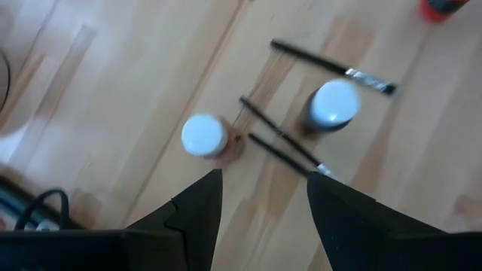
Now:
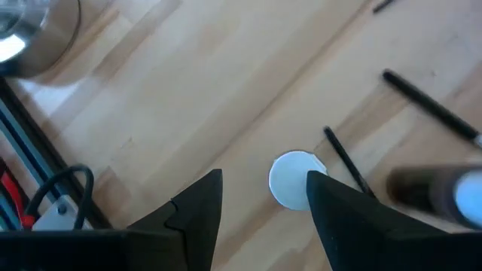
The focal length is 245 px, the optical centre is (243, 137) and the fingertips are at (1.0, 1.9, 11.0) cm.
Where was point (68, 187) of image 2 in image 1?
[45, 214]
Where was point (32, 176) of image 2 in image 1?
[7, 216]
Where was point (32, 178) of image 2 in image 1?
[8, 217]
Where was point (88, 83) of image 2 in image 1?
[34, 124]
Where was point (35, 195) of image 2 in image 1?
[16, 227]
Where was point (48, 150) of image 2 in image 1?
[17, 191]
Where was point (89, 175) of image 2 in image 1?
[62, 195]
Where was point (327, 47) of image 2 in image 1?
[225, 33]
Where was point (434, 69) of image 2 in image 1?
[308, 29]
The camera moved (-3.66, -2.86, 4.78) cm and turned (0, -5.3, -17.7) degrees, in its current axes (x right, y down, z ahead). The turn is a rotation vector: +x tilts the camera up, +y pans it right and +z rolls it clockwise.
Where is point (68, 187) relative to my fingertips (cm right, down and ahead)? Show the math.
In image 1: (45, 214)
Lens distortion: small
With the camera's turn undone = (45, 214) rotated by (0, 5.3, 17.7) degrees = (67, 153)
Shift in y = 153 - 187 = -34 px
Pixels from centre = 153 - 137 = 16 px
Depth = (focal length * move down - pixels from centre * move ahead) / shift = (245 * (-2.86) - 16 * 4.78) / (-34) = (-700.7 - 76.48) / (-34) = -777.18 / (-34) = 22.9 cm
Right of the camera ~ -16.5 cm
Down from the camera ~ 4.8 cm
From the fingertips = (right, down, depth) - fingertips = (-16.5, 4.8, 22.9) - (1.0, 1.9, 11.0) = (-17.5, 2.9, 11.9) cm
Between the fingers? no
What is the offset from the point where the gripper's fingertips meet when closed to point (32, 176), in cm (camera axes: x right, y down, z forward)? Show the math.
In image 1: (7, 216)
Lens distortion: small
With the camera's turn undone = (7, 216) rotated by (0, 5.3, 17.7) degrees = (36, 144)
Shift in y = 144 - 176 = -32 px
Pixels from centre = 144 - 137 = 7 px
Depth = (focal length * move down - pixels from centre * move ahead) / shift = (245 * (-2.86) - 7 * 4.78) / (-32) = (-700.7 - 33.46) / (-32) = -734.16 / (-32) = 22.9 cm
Right of the camera ~ -20.0 cm
Down from the camera ~ 3.7 cm
From the fingertips = (right, down, depth) - fingertips = (-20.0, 3.7, 22.9) - (1.0, 1.9, 11.0) = (-21.0, 1.8, 11.9) cm
Between the fingers? no
